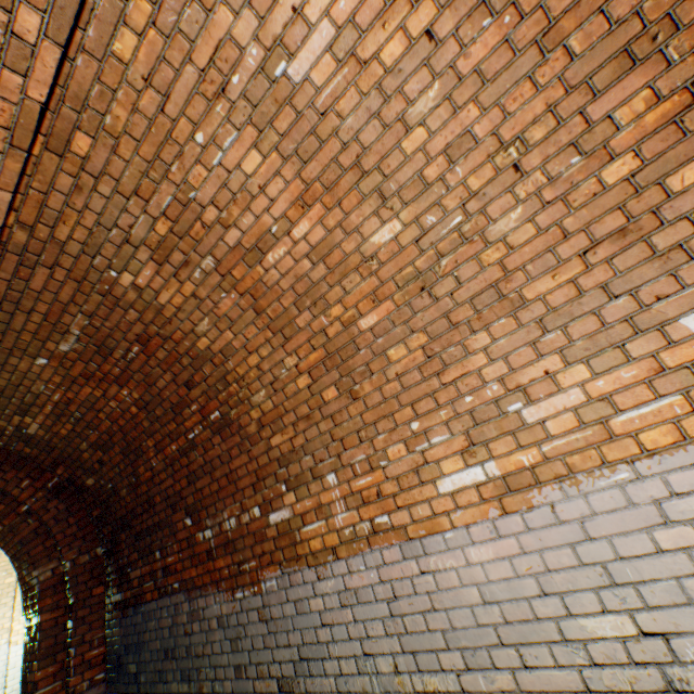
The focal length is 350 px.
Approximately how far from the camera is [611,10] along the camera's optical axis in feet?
4.74

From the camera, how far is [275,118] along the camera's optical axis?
6.31 ft

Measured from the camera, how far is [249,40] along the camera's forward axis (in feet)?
5.60

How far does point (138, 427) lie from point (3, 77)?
3.07 meters

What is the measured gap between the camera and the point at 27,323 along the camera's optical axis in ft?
9.86

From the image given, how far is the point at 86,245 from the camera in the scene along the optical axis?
2.49 m

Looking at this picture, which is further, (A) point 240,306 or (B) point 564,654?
(A) point 240,306

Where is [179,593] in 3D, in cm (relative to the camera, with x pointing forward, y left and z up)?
(359, 174, -255)

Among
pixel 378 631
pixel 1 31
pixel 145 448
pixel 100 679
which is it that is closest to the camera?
pixel 1 31

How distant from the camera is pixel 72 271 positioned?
8.67 feet

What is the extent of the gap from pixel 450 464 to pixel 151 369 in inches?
109

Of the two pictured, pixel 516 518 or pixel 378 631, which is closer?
pixel 516 518

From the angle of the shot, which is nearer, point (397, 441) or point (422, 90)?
point (422, 90)

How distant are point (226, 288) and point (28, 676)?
542cm

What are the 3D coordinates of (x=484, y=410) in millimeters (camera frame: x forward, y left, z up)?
(1939, -767, -355)

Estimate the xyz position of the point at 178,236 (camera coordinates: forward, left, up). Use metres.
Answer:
(2.42, 1.18, 0.77)

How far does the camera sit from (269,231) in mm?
2301

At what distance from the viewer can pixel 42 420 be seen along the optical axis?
160 inches

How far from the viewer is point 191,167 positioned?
2119mm

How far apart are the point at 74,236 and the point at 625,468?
3530 mm

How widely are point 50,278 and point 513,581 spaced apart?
3.69 m

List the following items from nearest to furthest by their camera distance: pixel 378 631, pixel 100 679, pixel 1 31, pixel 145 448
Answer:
pixel 1 31 < pixel 378 631 < pixel 145 448 < pixel 100 679

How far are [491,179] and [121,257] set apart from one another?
254 cm
